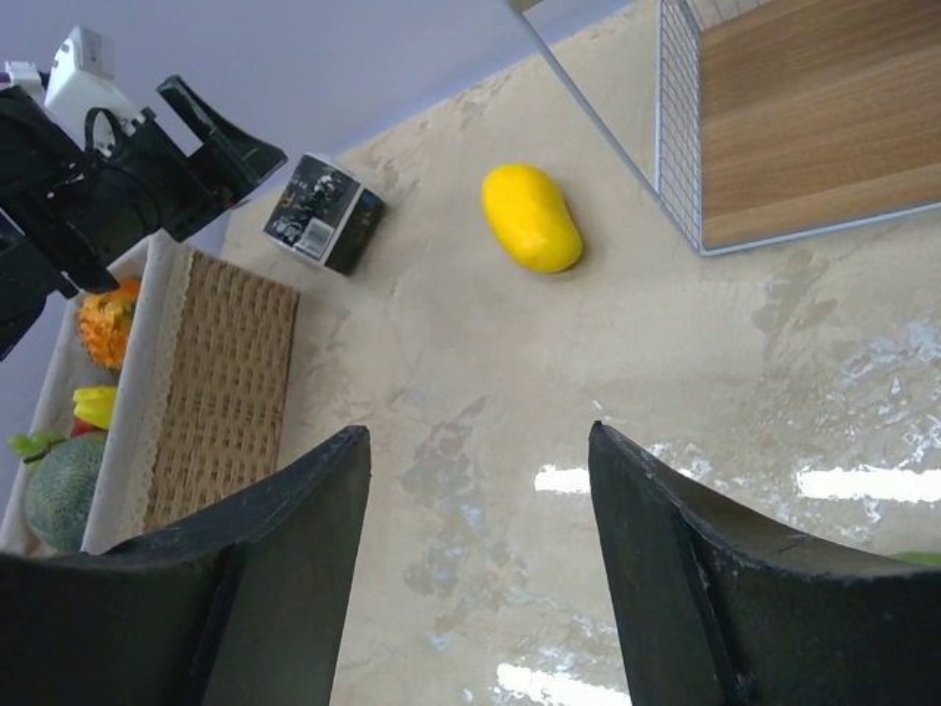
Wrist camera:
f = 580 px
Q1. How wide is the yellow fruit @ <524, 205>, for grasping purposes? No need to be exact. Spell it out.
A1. Sixty millimetres

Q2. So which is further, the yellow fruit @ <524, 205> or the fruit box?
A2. The fruit box

